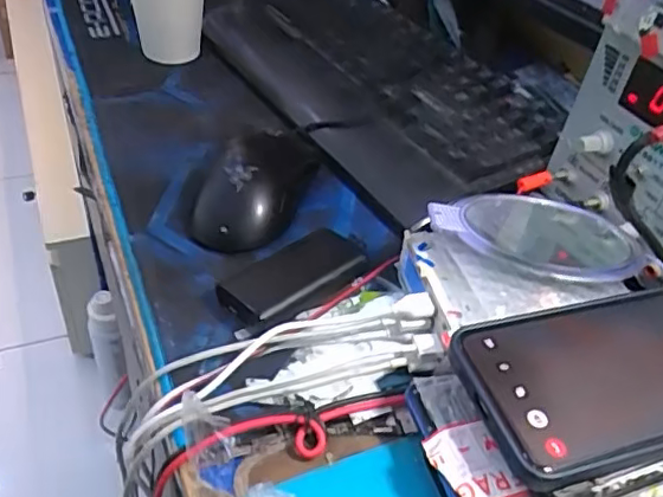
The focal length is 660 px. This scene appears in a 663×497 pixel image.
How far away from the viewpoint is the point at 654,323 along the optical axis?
0.32 meters

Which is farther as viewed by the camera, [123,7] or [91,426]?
[91,426]

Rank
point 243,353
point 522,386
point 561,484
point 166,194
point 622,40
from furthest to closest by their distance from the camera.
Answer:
point 166,194, point 622,40, point 243,353, point 522,386, point 561,484

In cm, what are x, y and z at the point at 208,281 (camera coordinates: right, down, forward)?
(-7.7, 2.0, 41.0)

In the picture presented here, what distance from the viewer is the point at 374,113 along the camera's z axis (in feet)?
1.76

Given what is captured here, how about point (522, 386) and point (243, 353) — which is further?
point (243, 353)

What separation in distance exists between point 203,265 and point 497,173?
21.8 cm

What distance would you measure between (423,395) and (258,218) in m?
0.18

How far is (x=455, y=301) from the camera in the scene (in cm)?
35.8

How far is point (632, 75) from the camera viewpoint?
406 mm

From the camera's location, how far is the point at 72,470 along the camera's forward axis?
131.6 cm

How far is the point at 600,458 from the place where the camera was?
0.26 m

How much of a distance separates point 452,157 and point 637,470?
0.27 metres

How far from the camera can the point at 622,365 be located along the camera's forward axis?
30.2 centimetres

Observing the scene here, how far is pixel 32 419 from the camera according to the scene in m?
1.34

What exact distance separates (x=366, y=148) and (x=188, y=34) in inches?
12.90

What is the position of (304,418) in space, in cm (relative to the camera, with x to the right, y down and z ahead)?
(-1.3, 8.4, 32.4)

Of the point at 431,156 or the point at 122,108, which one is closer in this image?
the point at 431,156

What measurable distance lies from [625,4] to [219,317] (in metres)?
0.31

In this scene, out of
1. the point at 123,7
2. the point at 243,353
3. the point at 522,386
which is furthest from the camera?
the point at 123,7

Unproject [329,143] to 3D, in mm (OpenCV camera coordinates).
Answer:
(-1, -83, 522)

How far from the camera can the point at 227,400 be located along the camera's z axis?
0.33 m

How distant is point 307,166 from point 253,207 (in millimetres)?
73
